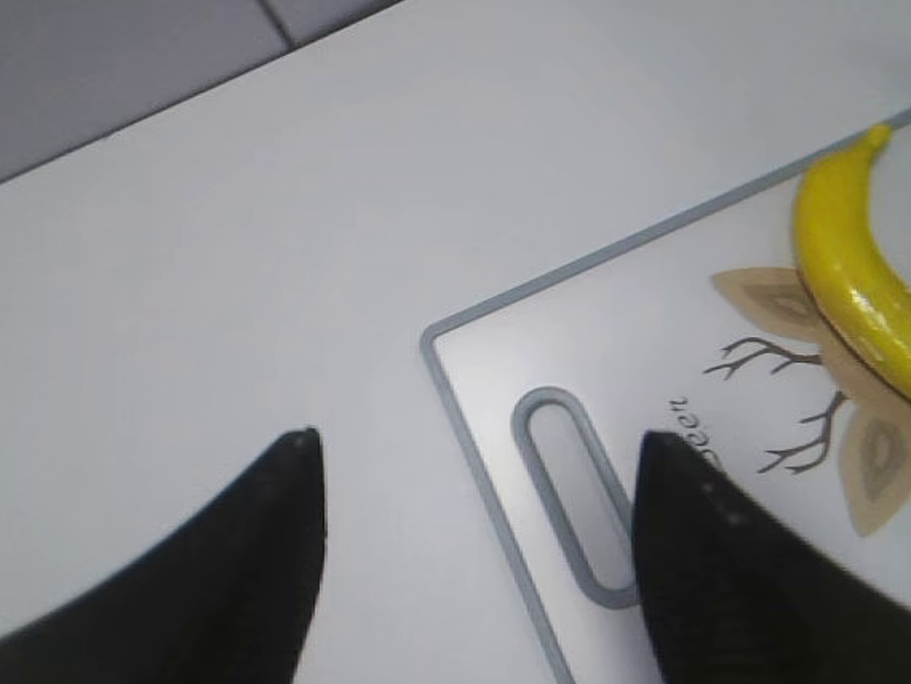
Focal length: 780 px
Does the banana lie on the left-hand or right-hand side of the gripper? right
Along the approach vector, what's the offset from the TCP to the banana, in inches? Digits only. 9.5
